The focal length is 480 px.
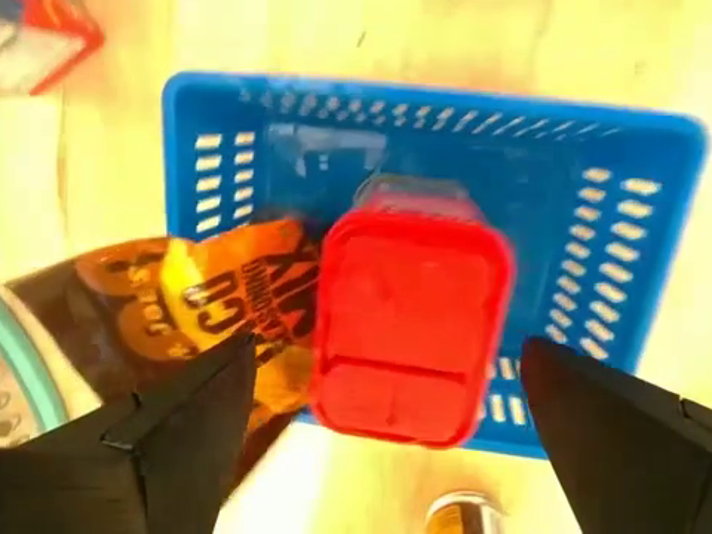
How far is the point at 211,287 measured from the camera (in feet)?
0.45

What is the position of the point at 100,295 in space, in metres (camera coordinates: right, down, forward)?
(-0.061, 0.007, 0.113)

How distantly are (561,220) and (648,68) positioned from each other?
0.06 meters

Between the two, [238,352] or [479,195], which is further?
[479,195]

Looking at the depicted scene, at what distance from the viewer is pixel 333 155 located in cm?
19.4

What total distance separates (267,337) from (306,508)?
0.15m

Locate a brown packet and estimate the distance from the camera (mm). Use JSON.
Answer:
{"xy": [212, 303], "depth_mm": 136}

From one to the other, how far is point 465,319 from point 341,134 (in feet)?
0.33

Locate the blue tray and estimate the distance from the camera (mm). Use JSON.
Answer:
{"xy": [605, 177], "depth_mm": 168}

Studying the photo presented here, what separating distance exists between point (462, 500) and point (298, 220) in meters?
0.17

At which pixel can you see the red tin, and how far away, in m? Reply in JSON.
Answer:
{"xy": [411, 327], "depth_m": 0.124}

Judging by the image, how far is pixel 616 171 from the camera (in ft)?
0.53

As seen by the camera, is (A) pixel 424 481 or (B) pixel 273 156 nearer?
(B) pixel 273 156

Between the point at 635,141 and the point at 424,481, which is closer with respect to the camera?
the point at 635,141

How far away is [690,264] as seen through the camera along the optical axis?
0.639 feet

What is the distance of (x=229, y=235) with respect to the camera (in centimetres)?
14.3

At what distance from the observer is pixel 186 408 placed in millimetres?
70

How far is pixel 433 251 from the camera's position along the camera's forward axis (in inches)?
4.65

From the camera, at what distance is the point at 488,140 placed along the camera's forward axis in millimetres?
185

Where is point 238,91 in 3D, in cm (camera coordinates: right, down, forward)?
(-3.4, -5.0, 13.7)
